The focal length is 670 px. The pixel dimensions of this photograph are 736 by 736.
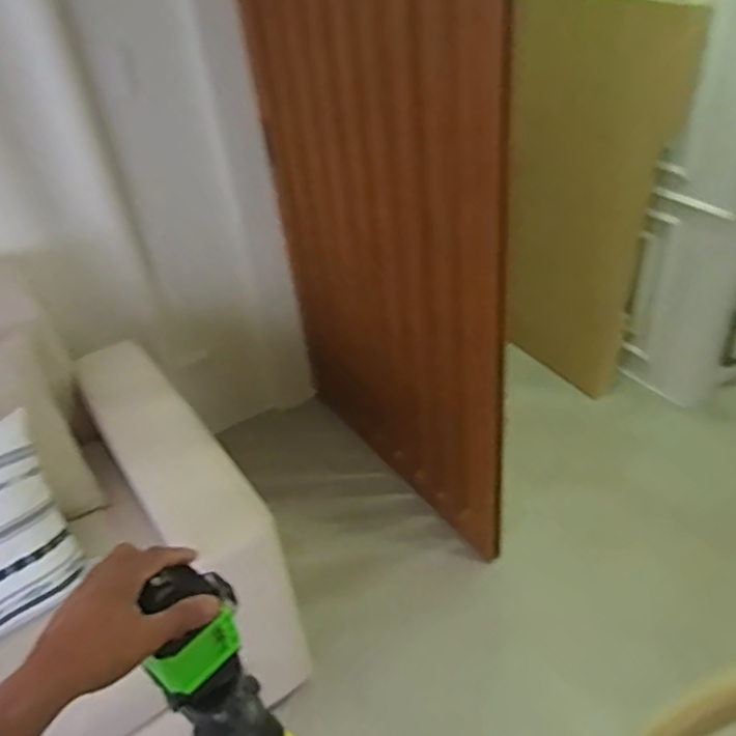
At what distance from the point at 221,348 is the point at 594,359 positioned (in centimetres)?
126.7

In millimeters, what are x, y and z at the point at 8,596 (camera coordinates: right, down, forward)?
(-654, 416, 1227)

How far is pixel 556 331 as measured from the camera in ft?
7.882

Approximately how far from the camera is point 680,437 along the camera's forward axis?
222.1 centimetres

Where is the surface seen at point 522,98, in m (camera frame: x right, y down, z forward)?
(0.481, -0.835, 2.093)

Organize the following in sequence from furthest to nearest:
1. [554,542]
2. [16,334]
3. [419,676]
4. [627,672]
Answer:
[554,542] → [627,672] → [419,676] → [16,334]

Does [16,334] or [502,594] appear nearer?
[16,334]

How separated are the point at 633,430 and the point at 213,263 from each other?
1.522 meters

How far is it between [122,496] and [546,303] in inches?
61.15

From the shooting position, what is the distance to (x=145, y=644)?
0.552 m

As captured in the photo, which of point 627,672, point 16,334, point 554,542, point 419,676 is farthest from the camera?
point 554,542

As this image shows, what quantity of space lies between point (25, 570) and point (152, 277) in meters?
1.129

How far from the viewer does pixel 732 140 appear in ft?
5.614

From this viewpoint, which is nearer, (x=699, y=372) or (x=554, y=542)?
(x=699, y=372)

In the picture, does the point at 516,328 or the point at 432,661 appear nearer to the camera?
the point at 432,661

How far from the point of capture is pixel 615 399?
2328 millimetres

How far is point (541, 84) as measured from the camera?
79.70 inches

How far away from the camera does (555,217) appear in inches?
87.03

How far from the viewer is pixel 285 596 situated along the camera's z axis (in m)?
1.347

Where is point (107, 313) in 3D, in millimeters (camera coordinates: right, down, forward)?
(-795, -166, 2057)

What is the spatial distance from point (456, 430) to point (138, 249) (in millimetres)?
1147

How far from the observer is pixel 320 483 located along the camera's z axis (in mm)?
2124

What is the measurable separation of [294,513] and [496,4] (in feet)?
4.932
